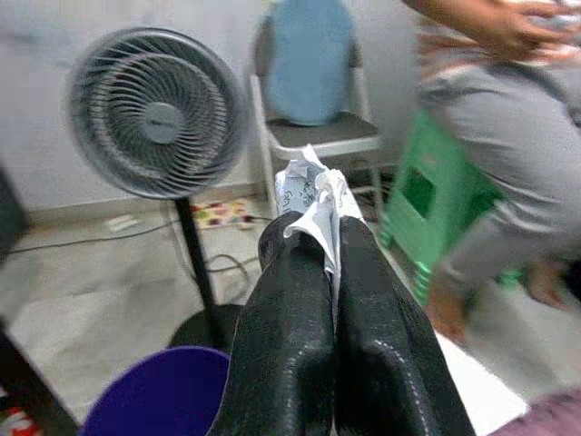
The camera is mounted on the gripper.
Input: How far is pixel (152, 135) from where the picture was taken? Answer in centimeters.
Output: I'd say 56.1 cm.
Input: Please determine whether pixel (506, 346) is closer to the camera than pixel (544, 62).
Output: no
Input: Pixel (154, 43): less than 30 cm from camera?
Output: no
Input: Roughly how far is pixel (152, 135) from pixel (154, 43) in the actual scene? Answer in centimeters.
Output: About 13.0 cm.
Input: distance from camera to pixel (578, 154)? Answer in centimeters.
Output: Roughly 62.7 cm.
Input: Tell me how much more distant pixel (559, 46) is than pixel (412, 313). Answer in centimeters.
Output: It's 65.4 cm deeper.
